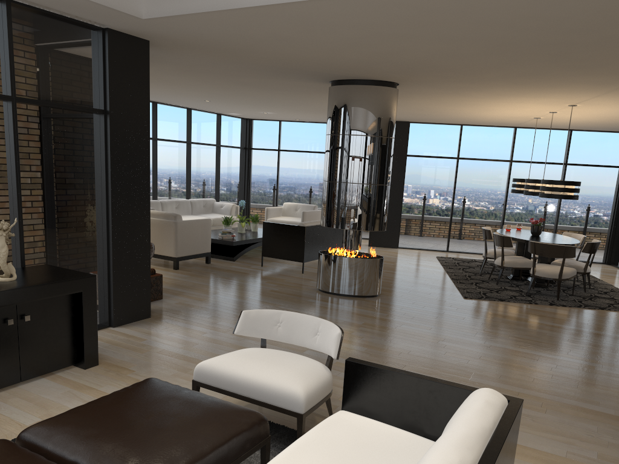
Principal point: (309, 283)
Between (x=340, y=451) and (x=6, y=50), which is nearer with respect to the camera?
(x=340, y=451)

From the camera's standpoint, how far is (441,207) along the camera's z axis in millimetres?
11713

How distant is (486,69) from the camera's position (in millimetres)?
5468

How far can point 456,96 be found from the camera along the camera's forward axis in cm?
743

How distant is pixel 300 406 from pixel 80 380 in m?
1.95

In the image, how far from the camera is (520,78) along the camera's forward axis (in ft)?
19.2

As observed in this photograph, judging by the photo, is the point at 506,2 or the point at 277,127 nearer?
the point at 506,2

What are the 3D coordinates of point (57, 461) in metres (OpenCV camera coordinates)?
(-1.04, 0.74, 2.21)

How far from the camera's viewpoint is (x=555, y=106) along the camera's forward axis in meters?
7.86

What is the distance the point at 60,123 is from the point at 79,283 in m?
1.50

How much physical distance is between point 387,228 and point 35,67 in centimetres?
856

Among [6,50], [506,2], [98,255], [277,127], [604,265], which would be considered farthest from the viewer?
[277,127]

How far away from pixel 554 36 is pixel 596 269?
7.82m

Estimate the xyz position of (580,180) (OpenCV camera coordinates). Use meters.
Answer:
(5.68, -2.16, 11.19)

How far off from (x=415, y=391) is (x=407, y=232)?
9797 mm

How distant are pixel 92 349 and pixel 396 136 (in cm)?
886

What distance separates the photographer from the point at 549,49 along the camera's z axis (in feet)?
14.7

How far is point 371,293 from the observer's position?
23.3ft

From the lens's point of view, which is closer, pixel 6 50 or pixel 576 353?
pixel 6 50

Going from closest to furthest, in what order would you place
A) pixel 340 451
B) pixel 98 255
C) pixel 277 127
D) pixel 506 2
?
pixel 340 451
pixel 506 2
pixel 98 255
pixel 277 127

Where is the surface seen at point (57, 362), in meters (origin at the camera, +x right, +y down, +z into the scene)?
(-1.91, 0.60, 4.04)

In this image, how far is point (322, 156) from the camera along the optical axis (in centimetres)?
1302

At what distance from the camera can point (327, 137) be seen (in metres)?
6.89
